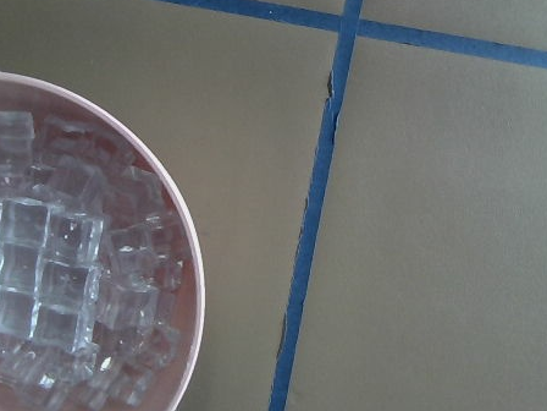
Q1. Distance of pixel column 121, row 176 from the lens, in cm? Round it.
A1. ~30 centimetres

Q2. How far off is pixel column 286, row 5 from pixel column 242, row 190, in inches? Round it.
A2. ~4 inches

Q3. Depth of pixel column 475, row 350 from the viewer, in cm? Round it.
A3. ~35 centimetres

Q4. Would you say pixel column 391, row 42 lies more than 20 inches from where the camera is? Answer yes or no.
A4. No

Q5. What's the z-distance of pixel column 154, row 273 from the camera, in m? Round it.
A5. ~0.30 metres

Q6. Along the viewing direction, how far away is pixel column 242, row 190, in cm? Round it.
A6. ~35 centimetres

